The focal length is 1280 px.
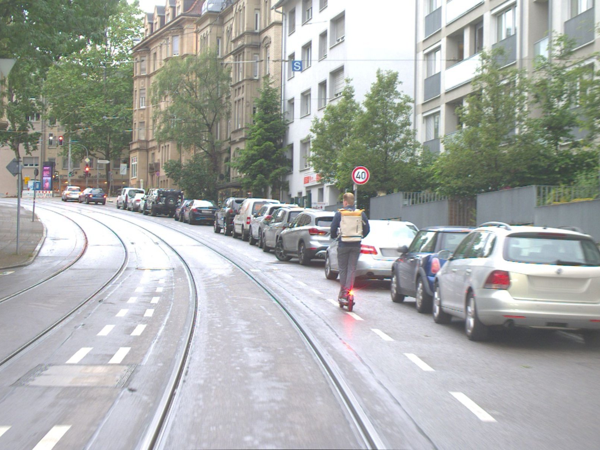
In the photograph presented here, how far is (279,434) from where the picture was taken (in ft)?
28.9

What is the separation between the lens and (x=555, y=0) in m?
43.5

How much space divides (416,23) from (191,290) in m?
43.6

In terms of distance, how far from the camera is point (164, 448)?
8.18m

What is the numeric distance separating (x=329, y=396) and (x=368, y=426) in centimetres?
151

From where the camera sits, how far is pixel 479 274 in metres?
16.4

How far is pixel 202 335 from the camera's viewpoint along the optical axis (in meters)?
16.0

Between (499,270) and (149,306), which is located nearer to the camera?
(499,270)

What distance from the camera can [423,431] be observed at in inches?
357

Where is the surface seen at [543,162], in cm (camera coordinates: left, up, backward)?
(-661, 170, -3494)

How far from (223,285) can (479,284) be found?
37.0ft

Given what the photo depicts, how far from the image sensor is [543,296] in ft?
50.0

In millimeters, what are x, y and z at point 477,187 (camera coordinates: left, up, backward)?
(-5096, 1076, -37023)

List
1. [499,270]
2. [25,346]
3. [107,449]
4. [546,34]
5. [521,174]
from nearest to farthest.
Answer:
[107,449] → [25,346] → [499,270] → [521,174] → [546,34]

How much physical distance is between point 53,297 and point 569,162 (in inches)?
680

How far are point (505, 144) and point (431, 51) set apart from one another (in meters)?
25.6

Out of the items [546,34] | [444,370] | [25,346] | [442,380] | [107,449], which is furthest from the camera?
[546,34]

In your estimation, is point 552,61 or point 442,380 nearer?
point 442,380

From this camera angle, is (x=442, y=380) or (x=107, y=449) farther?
(x=442, y=380)

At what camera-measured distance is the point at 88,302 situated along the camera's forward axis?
2144cm

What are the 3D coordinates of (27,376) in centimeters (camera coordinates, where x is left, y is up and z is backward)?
(250, -138, -1175)

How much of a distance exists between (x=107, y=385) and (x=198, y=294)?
41.4 ft

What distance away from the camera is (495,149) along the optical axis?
33433 millimetres
